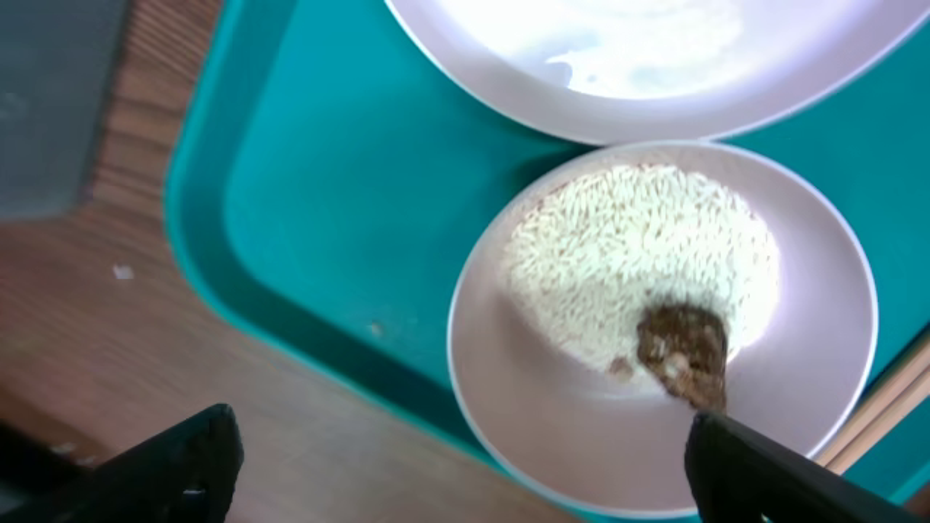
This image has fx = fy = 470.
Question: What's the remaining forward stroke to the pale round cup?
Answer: 5.7 centimeters

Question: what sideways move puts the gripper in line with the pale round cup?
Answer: 4.6 centimeters right

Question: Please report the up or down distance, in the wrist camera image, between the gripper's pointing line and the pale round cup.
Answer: 6.1 centimeters down

